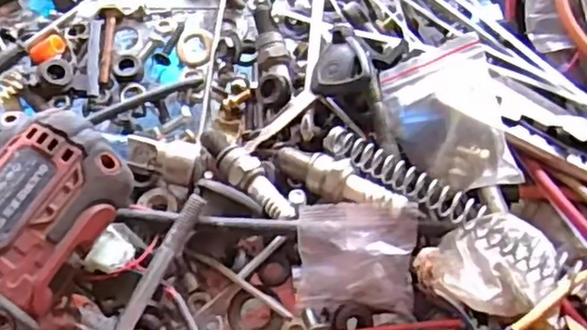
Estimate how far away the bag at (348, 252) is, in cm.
26.4
